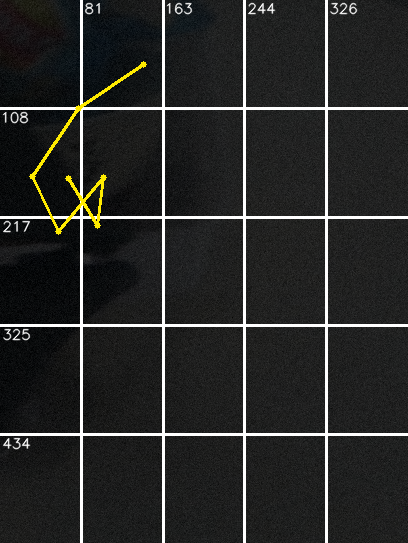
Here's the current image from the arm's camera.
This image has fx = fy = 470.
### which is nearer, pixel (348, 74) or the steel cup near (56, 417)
the steel cup near (56, 417)

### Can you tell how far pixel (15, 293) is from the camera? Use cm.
6.5cm

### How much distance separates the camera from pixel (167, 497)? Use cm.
22.3cm

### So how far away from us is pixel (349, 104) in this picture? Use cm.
31.3cm

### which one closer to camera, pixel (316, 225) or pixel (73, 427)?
pixel (73, 427)

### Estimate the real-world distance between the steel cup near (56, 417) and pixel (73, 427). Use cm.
1.0cm

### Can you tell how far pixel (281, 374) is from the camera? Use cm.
24.3cm

